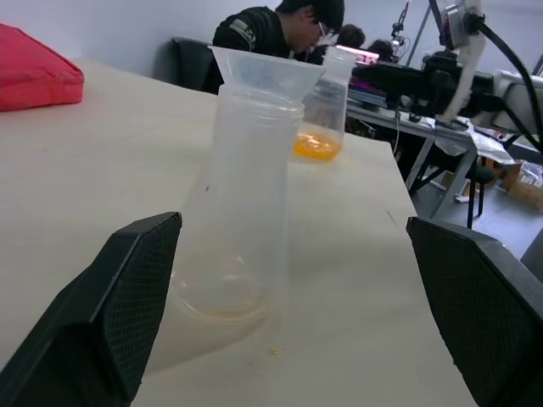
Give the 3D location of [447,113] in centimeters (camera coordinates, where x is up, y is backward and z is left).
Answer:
(8.8, -31.5, -16.8)

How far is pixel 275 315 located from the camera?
0.198m

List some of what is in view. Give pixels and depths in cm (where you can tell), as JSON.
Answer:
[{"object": "bottle", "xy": [241, 203]}, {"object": "funnel", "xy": [265, 75]}, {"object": "orange liquid", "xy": [317, 147], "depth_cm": 46.9}, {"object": "clear cup", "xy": [324, 102]}, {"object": "person", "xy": [276, 33]}]

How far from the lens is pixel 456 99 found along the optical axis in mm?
306

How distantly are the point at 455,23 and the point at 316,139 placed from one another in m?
0.221

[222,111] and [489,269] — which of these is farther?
[222,111]

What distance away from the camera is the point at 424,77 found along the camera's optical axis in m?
0.311

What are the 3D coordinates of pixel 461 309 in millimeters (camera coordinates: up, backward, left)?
(-23, -72, -41)

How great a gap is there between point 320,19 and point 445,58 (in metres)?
0.776

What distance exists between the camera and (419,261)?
95 millimetres

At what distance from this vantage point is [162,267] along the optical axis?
8.3 centimetres

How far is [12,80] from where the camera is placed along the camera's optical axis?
15.08 inches

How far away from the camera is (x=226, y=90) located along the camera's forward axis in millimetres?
136

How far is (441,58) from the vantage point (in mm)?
303

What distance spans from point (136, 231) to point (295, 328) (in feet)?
0.460

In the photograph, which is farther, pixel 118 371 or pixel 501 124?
pixel 501 124

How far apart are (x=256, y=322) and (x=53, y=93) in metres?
0.412

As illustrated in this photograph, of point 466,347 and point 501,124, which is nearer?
point 466,347
